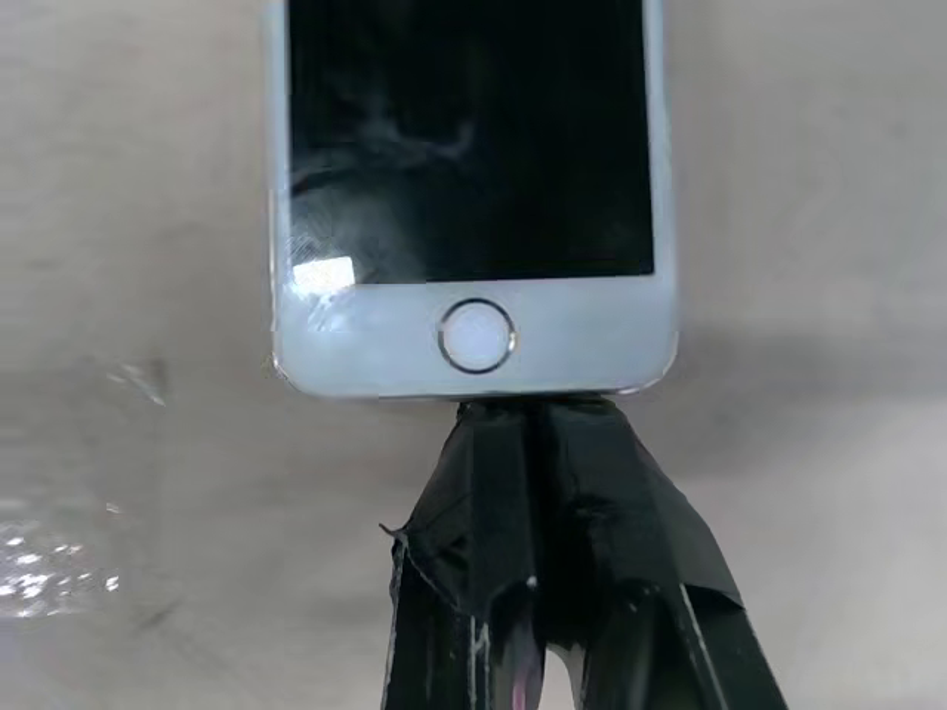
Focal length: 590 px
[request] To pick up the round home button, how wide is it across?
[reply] It measures about 1.0 cm.
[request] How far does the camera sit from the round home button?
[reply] It's 8.1 cm away.
